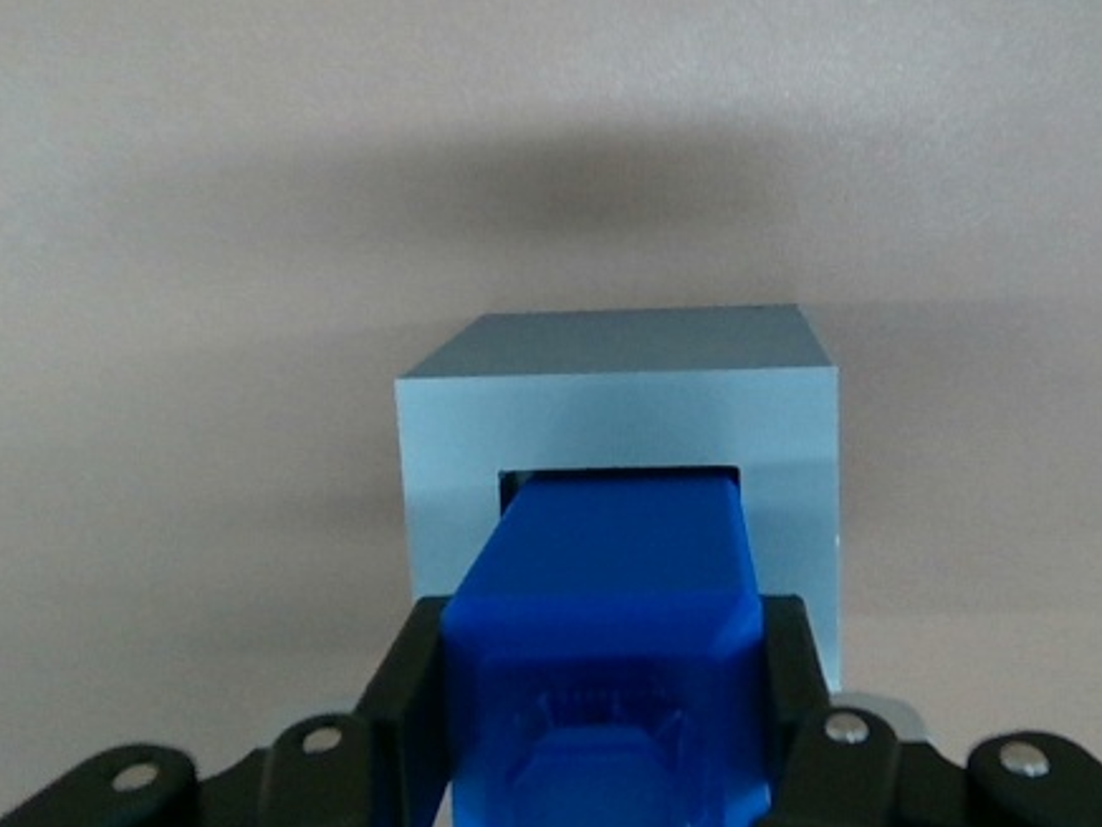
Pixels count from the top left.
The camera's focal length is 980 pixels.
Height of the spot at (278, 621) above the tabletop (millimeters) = 0
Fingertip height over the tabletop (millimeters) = 128
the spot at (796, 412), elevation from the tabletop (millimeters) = 76
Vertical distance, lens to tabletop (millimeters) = 275
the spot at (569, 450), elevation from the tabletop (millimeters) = 77
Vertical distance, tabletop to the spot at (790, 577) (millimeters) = 76
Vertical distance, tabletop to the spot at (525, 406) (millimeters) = 76
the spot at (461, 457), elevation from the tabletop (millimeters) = 76
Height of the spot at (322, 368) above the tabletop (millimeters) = 0
